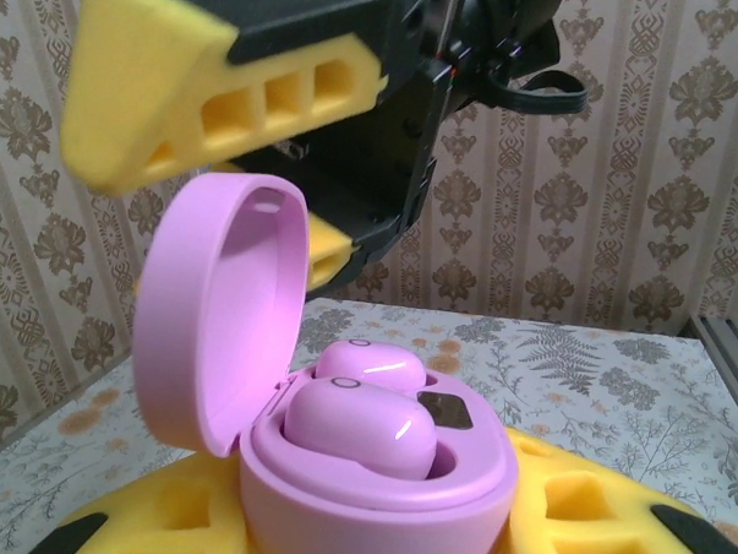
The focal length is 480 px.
In this photo, of the charging case near <376, 495> and the surface at <526, 172>, the one closer to the camera is the charging case near <376, 495>.
From the small dark rectangular panel near <449, 412> to the charging case near <376, 495> it is 3 centimetres.
From the lens, the small dark rectangular panel near <449, 412> is about 8 centimetres away.
A straight line from the surface at <692, 215> to the surface at <692, 260> would be 6 centimetres long.
